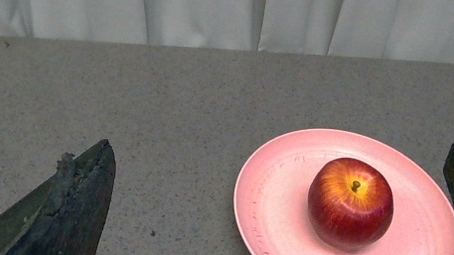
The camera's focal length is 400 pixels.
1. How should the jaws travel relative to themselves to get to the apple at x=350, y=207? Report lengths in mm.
Right: 86 millimetres, down: 200 millimetres, forward: 164 millimetres.
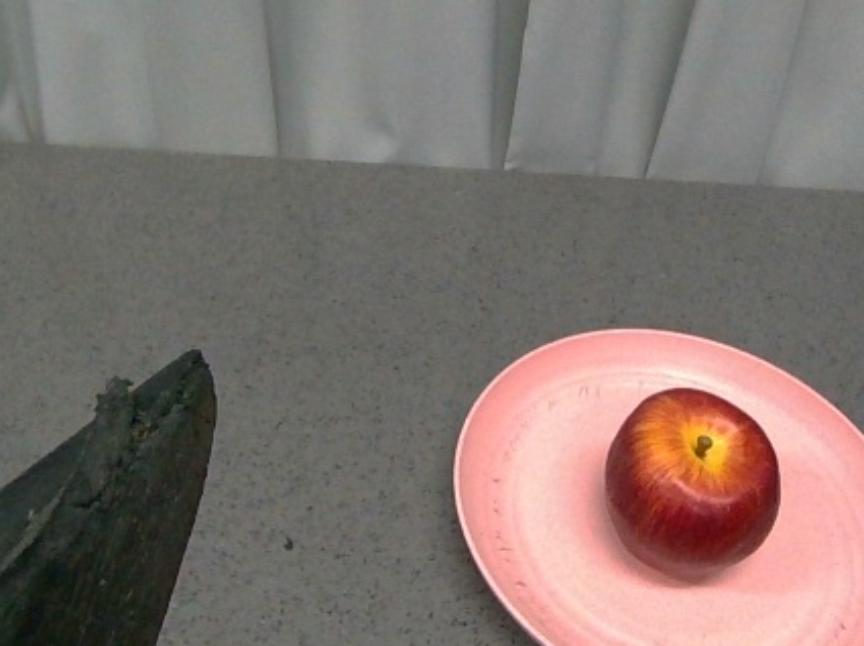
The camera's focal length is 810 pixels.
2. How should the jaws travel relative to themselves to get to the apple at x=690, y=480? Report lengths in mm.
Right: 85 millimetres, down: 199 millimetres, forward: 169 millimetres.
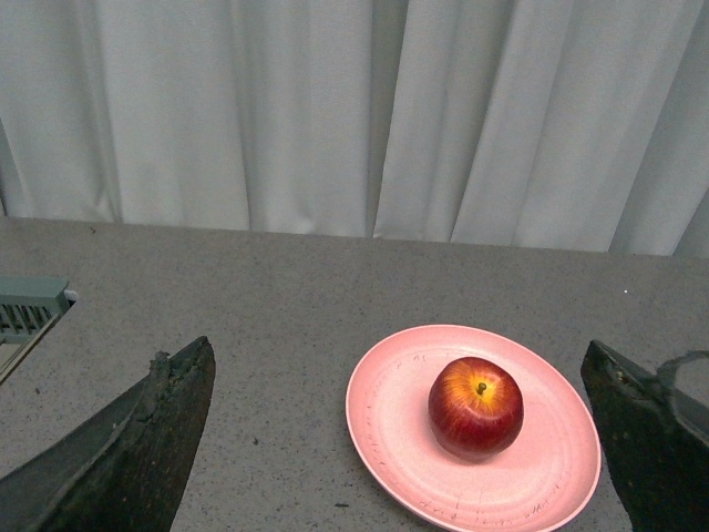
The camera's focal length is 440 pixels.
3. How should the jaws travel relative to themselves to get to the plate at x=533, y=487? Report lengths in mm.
Right: 140 millimetres, down: 270 millimetres, forward: 148 millimetres.
